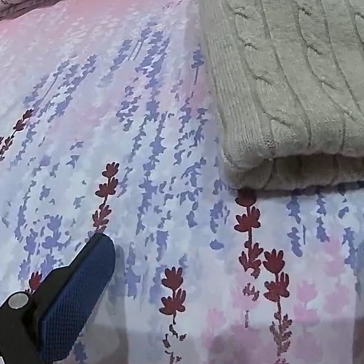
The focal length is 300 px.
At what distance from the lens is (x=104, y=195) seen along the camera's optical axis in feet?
0.45

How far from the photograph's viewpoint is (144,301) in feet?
0.35

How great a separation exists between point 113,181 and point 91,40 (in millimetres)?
139

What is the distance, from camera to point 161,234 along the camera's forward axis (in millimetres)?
121

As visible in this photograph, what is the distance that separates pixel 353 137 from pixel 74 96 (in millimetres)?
160

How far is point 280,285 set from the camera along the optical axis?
100mm

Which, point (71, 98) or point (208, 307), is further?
point (71, 98)

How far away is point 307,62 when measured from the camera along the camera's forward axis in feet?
0.35

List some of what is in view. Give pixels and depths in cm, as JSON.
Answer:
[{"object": "pink floral bedsheet", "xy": [70, 133], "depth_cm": 16.2}]

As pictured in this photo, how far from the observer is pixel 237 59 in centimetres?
10.8

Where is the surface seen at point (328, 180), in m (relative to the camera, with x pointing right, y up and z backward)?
(0.058, 0.000, -0.112)

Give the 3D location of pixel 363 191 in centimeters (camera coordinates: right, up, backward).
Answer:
(7.6, -0.6, -11.3)

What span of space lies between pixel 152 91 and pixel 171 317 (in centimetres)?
12.0

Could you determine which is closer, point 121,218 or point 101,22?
point 121,218

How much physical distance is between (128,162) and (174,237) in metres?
0.05

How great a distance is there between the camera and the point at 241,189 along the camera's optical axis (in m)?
0.12

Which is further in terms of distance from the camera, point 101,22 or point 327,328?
point 101,22

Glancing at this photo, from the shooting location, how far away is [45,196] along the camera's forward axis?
0.14 m
